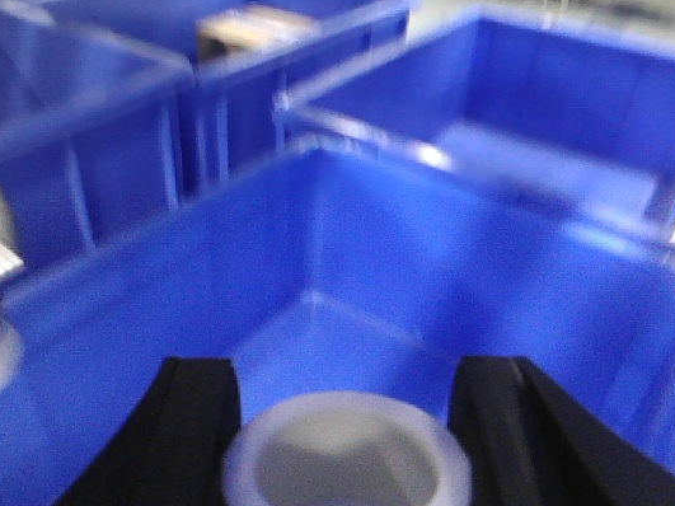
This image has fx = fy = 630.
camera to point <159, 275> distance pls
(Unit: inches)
That's 16.0 in.

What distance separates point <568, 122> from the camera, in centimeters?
That's 85.0 cm.

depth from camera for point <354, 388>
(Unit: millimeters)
Close to 499 mm.

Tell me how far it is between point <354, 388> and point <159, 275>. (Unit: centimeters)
Looks like 18.4 cm.

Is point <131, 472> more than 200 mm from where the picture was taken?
no

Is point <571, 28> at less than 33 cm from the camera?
no

